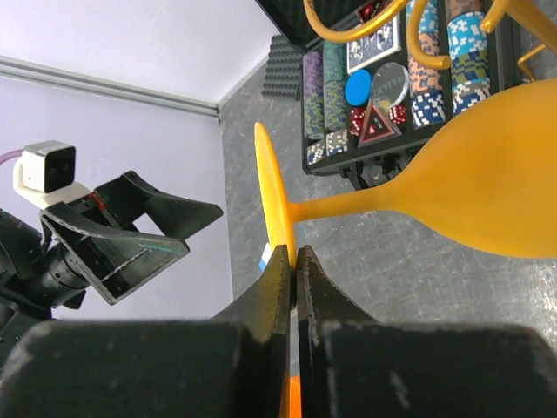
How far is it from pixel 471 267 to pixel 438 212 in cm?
33.5

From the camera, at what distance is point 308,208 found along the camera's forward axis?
147mm

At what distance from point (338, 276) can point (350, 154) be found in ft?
0.677

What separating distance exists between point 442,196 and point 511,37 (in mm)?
346

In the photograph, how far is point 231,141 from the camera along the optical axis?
97.0 cm

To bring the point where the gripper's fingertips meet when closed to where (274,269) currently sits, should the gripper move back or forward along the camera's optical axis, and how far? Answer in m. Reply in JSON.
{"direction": "back", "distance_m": 0.035}

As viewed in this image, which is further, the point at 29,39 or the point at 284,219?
the point at 29,39

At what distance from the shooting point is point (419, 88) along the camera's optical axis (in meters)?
0.424

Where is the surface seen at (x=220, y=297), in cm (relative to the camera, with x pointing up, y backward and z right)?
(-23.1, -99.0, -14.9)

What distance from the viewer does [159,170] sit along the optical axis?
988mm

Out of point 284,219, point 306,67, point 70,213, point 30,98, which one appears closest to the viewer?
point 284,219

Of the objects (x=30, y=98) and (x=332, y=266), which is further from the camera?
(x=30, y=98)

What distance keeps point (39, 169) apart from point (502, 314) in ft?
1.607

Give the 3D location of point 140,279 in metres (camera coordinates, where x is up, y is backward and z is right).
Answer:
(-0.063, -0.343, -0.123)

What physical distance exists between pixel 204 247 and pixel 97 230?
67.7 centimetres

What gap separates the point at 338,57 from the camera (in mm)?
554

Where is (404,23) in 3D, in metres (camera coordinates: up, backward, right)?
(0.232, -0.461, 0.158)

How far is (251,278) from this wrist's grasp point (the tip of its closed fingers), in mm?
722

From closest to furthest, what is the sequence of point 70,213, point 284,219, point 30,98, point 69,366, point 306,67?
point 69,366, point 284,219, point 70,213, point 306,67, point 30,98

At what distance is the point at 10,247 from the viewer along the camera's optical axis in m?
0.383

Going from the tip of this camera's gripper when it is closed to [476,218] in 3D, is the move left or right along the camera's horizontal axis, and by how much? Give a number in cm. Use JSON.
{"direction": "right", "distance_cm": 7.0}

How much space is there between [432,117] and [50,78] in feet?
2.776

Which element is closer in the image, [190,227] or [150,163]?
[190,227]

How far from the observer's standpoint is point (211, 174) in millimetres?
1059

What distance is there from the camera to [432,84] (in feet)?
1.363

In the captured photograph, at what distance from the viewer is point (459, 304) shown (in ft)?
1.447

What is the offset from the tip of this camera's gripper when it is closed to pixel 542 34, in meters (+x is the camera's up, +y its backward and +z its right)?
(0.116, -0.054, 0.143)
